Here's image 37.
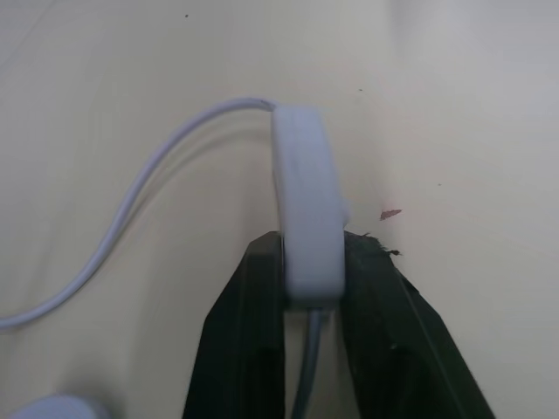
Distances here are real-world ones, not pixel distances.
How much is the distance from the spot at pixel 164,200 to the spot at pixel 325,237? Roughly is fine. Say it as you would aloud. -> Seven centimetres
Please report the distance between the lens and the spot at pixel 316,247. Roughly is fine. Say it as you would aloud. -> Eight centimetres
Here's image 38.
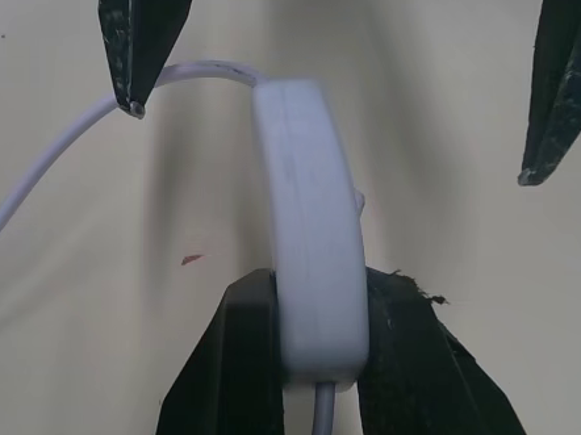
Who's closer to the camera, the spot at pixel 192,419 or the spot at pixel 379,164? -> The spot at pixel 192,419
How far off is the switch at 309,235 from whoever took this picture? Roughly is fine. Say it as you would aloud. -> Eight centimetres
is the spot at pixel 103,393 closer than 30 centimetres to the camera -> Yep
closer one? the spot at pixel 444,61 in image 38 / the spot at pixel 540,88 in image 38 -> The spot at pixel 540,88 in image 38
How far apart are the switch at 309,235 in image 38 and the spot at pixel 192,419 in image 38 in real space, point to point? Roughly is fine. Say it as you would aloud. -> Three centimetres
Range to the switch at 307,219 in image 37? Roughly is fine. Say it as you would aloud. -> Eight centimetres
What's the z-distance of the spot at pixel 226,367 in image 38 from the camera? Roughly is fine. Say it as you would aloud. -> Seven centimetres
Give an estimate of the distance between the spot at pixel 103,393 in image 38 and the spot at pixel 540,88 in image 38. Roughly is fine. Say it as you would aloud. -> Thirteen centimetres
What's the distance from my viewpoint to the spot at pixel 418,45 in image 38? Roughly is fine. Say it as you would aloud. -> Twenty-two centimetres
